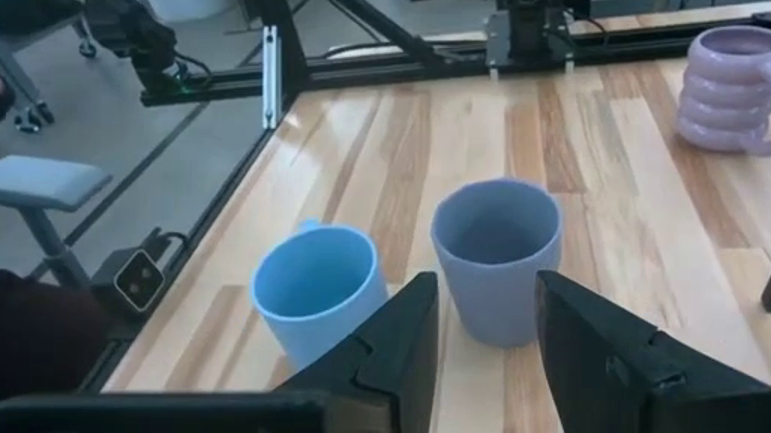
- Is the grey-blue mug at [495, 223] less than 110 mm wide?
(A) No
(B) Yes
- B
- To get to the light blue mug at [320, 291], does the lilac mug at [726, 80] need to travel up or down in the frame?
(A) down
(B) up
- A
- For a robot that picked up the grey-blue mug at [495, 223], which way would it carry it to reach the lilac mug at [726, 80], left or right in the frame?
(A) right
(B) left
- A
- As the image shows it, is the grey-blue mug at [495, 223] left or right of the handle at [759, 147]?
(A) left
(B) right
- A
- Across the image, toward the light blue mug at [320, 291], which way does the lilac mug at [726, 80] need to go? Left or right?
(A) left
(B) right
- A
- The handle won't move. To reach it, does the grey-blue mug at [495, 223] go up or down in the image?
(A) up
(B) down
- A
